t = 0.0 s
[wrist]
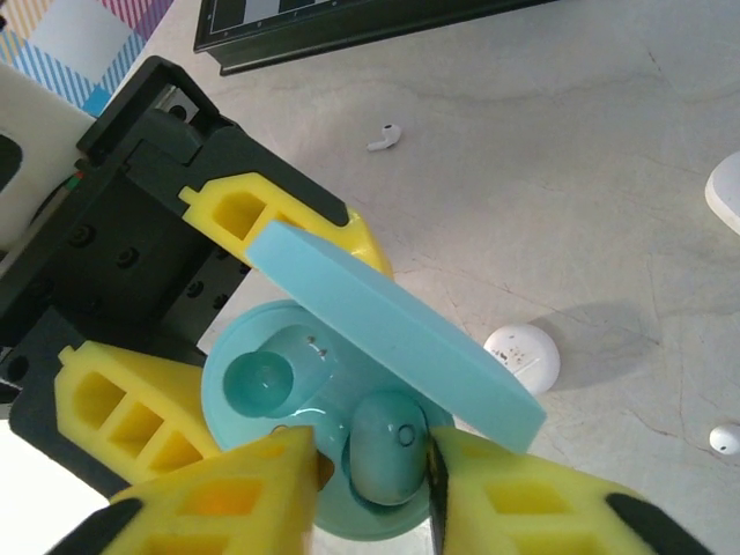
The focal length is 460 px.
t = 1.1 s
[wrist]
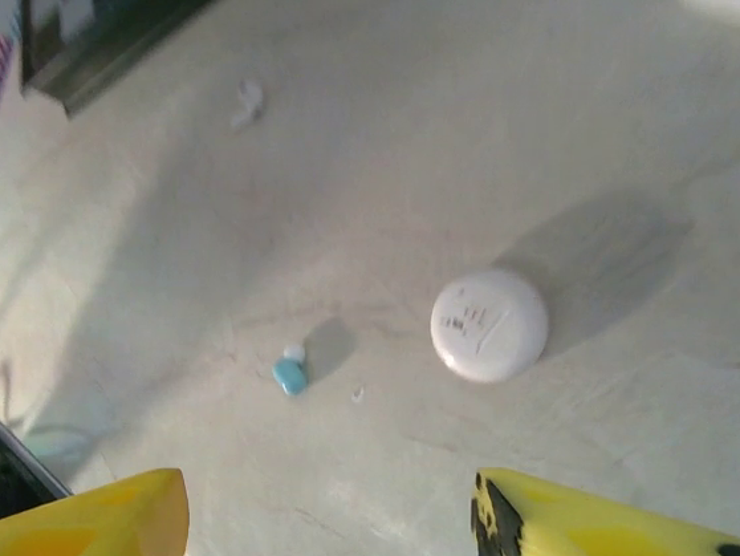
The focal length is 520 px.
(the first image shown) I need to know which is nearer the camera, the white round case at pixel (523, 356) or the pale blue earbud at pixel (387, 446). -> The pale blue earbud is nearer the lens.
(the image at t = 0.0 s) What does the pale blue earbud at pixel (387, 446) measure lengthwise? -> Roughly 2.2 centimetres.
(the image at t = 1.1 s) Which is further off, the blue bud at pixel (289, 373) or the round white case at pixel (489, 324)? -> That would be the blue bud.
